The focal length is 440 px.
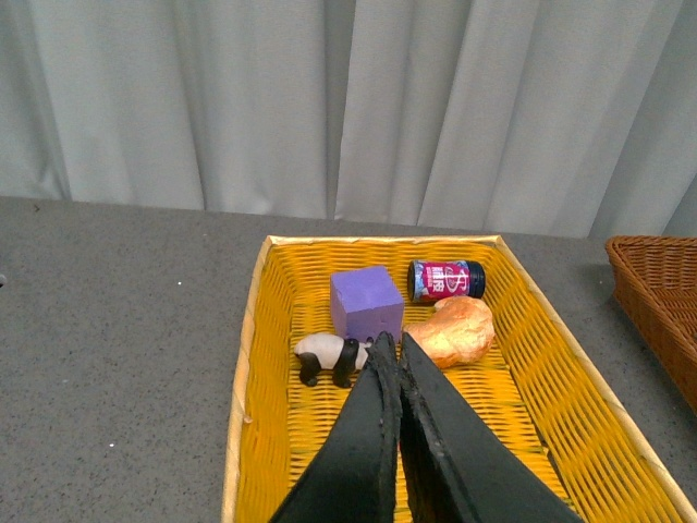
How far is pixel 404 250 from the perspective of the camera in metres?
0.512

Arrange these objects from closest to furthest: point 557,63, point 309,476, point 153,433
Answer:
point 309,476, point 153,433, point 557,63

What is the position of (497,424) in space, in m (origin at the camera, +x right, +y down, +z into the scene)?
(0.131, 0.137, 0.380)

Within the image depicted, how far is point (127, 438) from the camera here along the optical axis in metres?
0.353

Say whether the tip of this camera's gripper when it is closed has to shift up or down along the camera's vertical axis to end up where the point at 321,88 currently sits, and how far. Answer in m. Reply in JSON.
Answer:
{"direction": "up", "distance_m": 0.243}

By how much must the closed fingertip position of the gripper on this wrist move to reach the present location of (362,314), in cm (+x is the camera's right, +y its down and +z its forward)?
(0.3, 2.4, 29.7)

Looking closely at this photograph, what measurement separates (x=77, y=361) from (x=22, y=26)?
42.6cm

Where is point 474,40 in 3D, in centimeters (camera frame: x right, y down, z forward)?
(14.5, -26.1, 49.6)

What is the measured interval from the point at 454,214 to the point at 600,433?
38.5 cm

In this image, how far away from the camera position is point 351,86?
0.516 metres

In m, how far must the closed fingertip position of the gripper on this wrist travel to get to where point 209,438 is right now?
0.309

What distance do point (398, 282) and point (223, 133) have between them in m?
0.313

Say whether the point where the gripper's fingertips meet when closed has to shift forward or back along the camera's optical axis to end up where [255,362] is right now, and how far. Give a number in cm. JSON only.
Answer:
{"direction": "forward", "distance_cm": 25.0}

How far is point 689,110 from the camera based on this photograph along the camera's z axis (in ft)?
1.836

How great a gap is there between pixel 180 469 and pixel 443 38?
1.722 ft

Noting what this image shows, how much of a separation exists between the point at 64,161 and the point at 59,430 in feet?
1.406

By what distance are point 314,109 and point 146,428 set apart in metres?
0.409

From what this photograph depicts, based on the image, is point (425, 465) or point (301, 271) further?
point (301, 271)

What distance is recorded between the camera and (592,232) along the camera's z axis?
679mm

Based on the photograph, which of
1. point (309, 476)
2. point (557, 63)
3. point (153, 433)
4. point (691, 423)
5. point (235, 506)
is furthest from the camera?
point (557, 63)

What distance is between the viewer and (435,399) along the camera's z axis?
0.247 ft

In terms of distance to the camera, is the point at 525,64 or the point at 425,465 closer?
the point at 425,465

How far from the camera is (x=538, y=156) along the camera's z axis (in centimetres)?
59.4

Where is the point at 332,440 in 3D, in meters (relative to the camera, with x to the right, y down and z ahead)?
(-0.002, 0.026, 0.066)

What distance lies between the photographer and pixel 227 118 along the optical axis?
57.9 centimetres

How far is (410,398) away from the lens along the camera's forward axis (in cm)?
8.0

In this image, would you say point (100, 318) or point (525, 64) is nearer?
point (100, 318)
